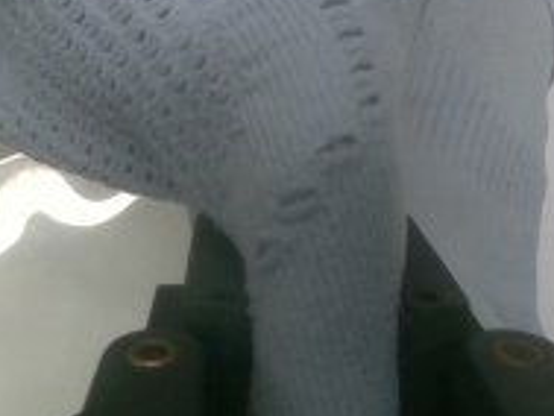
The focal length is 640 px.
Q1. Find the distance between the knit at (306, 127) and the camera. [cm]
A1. 8.1 centimeters.

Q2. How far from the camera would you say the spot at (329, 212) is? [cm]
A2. I'd say 8.2 centimeters.

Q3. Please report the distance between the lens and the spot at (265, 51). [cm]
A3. 8.3 centimeters from the camera.

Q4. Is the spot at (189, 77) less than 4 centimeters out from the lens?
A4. No.

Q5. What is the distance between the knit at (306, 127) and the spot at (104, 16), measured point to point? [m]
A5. Around 0.031 meters, point to point.

